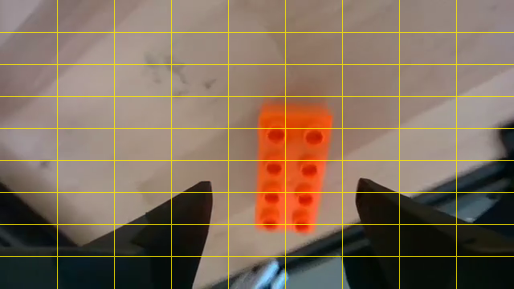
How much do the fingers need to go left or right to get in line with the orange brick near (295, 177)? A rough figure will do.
1 centimeter to the right

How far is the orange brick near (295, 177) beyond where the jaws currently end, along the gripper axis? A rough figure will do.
Around 3 centimeters

